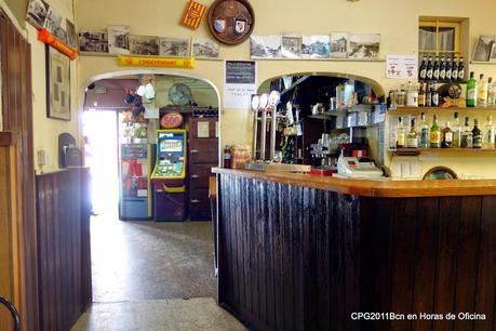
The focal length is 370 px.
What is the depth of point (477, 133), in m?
3.932
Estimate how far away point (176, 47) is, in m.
3.447
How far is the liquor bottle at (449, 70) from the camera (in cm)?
396.3
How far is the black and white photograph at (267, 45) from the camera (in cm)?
353.9
